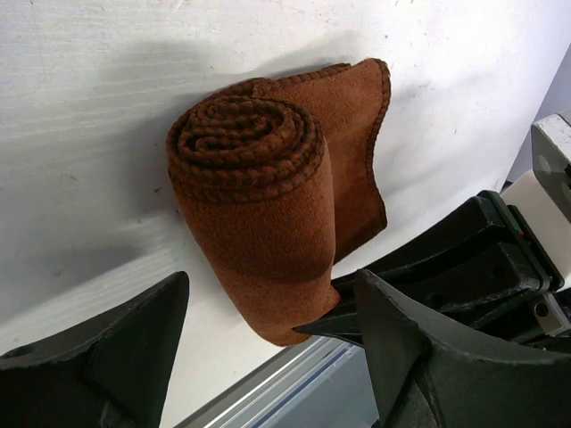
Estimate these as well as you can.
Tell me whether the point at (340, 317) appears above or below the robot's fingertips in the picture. Below.
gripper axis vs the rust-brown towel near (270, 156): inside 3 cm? No.
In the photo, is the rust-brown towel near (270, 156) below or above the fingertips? Above.
